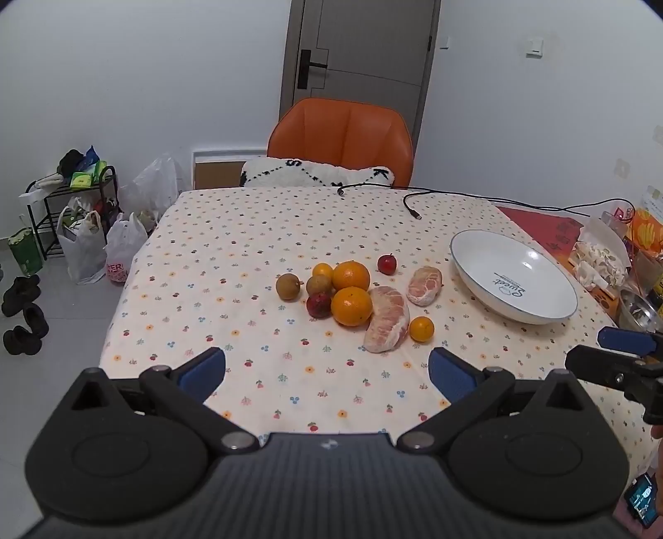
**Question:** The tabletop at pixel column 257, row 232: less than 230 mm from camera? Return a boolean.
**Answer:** false

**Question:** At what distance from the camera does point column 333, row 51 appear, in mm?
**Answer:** 1398 mm

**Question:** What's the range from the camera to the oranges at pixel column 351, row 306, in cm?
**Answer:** 29.1 cm

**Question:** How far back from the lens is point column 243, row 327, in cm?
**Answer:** 28.9 cm

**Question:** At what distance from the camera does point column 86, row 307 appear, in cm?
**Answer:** 120.1 cm

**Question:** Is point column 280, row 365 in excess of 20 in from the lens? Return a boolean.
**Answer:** false

